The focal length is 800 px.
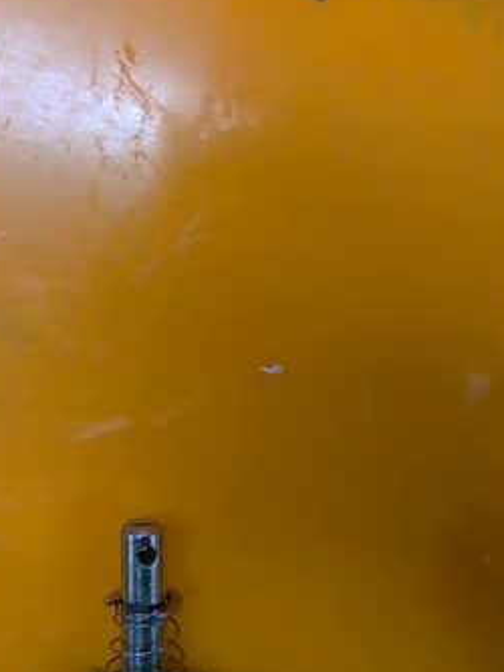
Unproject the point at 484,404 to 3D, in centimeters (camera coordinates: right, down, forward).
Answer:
(2.9, 0.9, 10.3)

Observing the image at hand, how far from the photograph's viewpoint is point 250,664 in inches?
4.12

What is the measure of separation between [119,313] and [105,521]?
0.089 feet

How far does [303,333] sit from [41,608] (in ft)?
0.164

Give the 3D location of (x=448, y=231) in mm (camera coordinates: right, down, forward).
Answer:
(24, -13, 101)

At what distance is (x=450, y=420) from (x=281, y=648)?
0.037m

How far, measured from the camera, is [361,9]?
0.098 metres

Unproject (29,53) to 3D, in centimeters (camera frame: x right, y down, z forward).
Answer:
(-2.7, -3.5, 9.6)

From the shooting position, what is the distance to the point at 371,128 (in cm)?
9.9

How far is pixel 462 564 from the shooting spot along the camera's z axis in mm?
105

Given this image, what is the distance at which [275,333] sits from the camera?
10.1cm

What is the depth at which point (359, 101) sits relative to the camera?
9.9 cm

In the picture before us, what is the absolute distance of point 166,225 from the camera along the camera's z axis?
99 millimetres

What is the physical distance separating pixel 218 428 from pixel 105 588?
0.086ft

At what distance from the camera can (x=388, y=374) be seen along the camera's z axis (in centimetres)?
10.2

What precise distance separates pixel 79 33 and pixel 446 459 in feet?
0.230

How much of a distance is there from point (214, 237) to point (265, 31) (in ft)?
0.083

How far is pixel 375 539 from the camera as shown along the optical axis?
0.342 feet
